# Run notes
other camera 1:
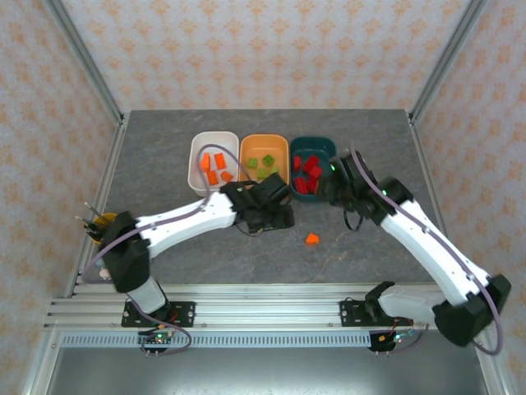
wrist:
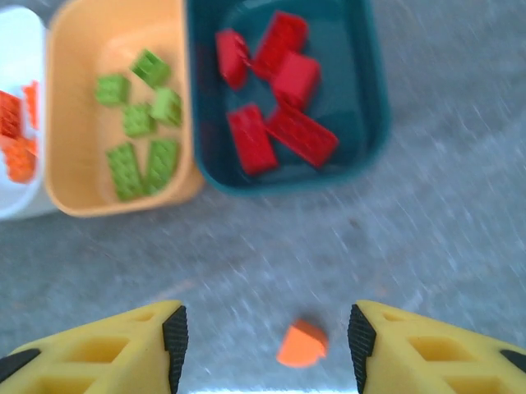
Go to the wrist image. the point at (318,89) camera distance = 13 in
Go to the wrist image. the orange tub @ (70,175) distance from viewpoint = 13 in
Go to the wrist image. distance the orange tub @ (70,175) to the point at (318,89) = 11 in
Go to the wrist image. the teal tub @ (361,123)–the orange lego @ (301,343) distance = 8 in
